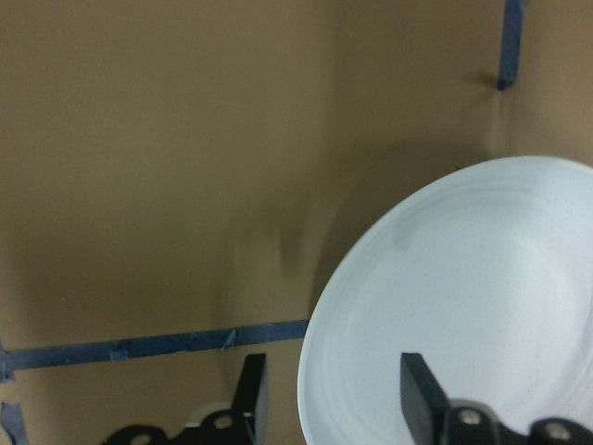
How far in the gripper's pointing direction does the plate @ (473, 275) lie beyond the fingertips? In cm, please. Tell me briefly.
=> Roughly 7.9 cm ahead of the tips.
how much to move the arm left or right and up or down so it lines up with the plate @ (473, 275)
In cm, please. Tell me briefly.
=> Translate 8.4 cm to the right and 2.1 cm up.
